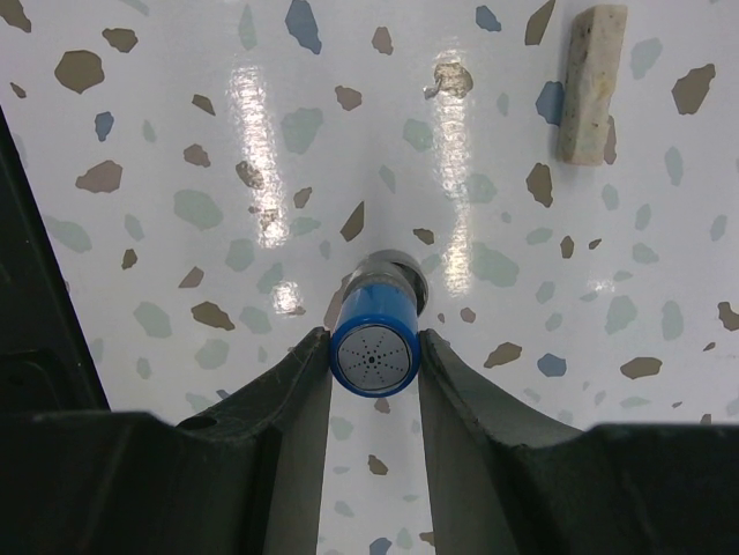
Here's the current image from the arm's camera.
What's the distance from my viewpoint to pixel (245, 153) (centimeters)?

Roughly 18.6 centimeters

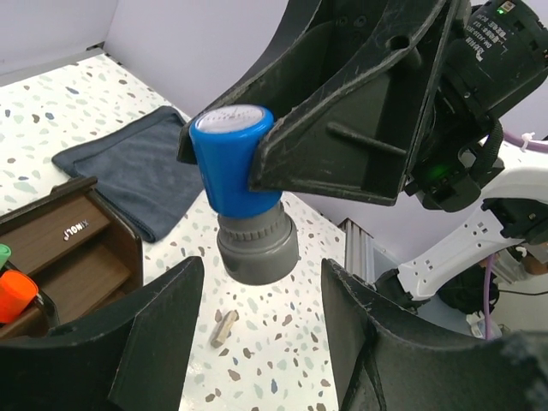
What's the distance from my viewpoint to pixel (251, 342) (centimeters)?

Roughly 50.3 centimeters

